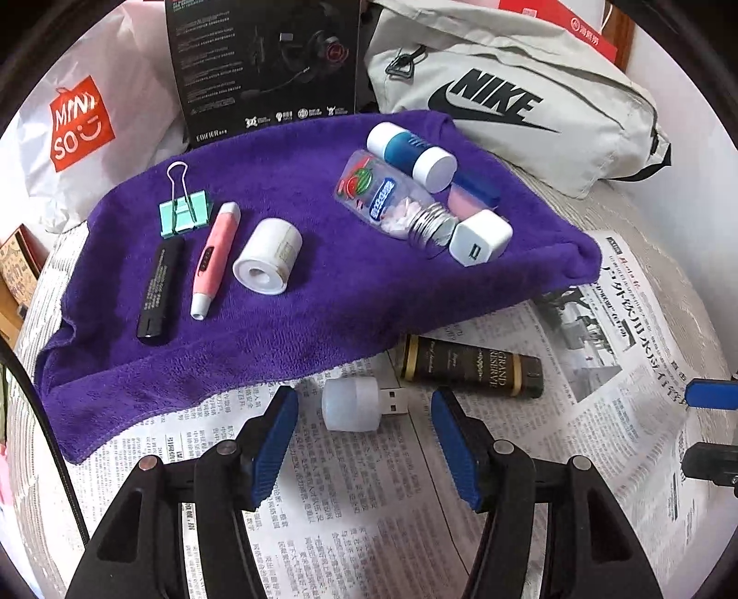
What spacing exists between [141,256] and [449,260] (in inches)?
8.73

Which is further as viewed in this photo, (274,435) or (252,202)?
(252,202)

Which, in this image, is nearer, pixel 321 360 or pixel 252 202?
pixel 321 360

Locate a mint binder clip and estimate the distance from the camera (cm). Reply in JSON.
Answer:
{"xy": [185, 217], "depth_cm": 16.7}

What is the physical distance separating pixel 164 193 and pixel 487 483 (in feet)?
0.95

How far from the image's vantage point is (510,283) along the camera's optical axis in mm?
132

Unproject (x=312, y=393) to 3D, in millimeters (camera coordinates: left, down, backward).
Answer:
(25, 34, -127)

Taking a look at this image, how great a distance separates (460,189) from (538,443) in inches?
6.38

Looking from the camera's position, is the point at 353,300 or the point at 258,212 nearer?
the point at 353,300

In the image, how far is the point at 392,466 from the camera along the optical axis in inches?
4.37

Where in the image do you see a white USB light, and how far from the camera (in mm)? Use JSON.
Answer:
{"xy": [355, 403], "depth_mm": 105}

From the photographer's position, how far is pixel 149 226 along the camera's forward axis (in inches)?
6.89

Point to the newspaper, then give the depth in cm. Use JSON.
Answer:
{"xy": [369, 507], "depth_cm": 10.1}

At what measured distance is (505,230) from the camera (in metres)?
0.15

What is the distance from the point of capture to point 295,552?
0.285 ft

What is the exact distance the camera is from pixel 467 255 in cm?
15.7

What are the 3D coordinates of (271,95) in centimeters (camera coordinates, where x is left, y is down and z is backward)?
(10.7, -25.8, -23.5)

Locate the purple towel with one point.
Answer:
[323,295]

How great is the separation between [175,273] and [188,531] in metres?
0.15

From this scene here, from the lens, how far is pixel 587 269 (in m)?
0.15

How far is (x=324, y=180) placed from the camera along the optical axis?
0.671ft
